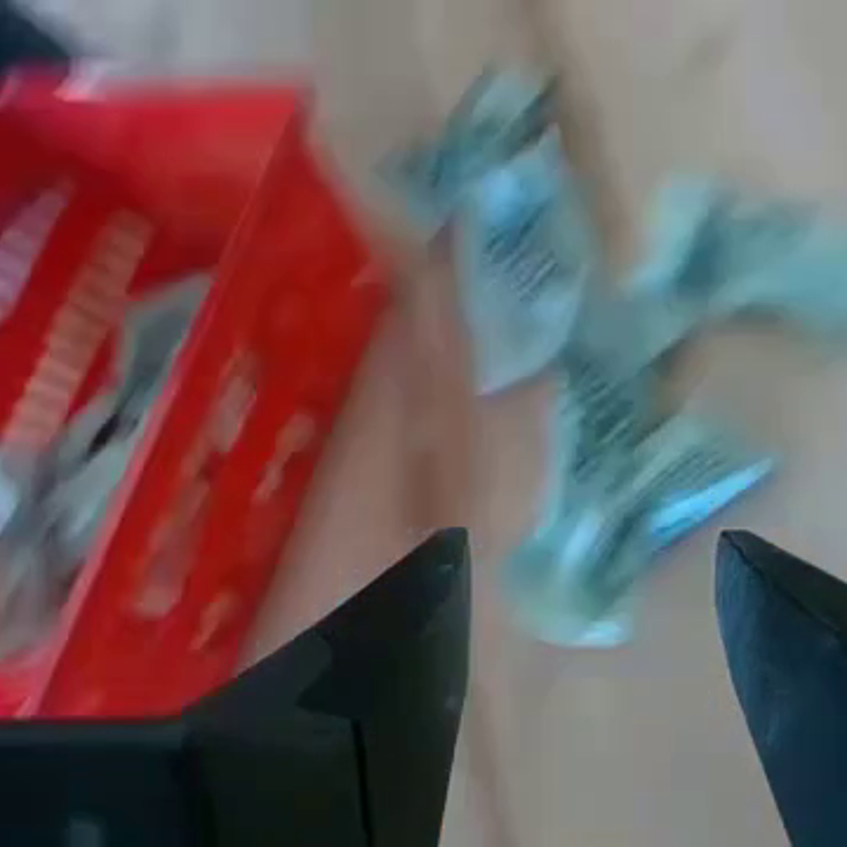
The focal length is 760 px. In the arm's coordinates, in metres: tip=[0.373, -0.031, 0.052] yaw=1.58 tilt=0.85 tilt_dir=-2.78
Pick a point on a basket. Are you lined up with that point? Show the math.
Basket: at (276, 281)
Spot straight below the gripper: (665, 618)
Error right in the picture ≈ -0.064 m
Error up in the picture ≈ 0.065 m
Picture right, in the arm's axes = (cos(yaw), sin(yaw)) = (cos(1.58), sin(1.58)) = (-0.009, 1.000)
Picture up, in the arm's axes = (-sin(yaw), cos(yaw)) = (-1.000, -0.009)
Move = error right · picture right + error up · picture up = -0.064 · (-0.009, 1.000) + 0.065 · (-1.000, -0.009) = (-0.064, -0.065) m
Goal = tip + move = (0.373, -0.031) + (-0.064, -0.065) = (0.309, -0.096) m
Length of the move = √((-0.064)² + (-0.065)²) = 0.091 m
Lined up (within 0.02 m)? 0.091 ≥ 0.02, so no
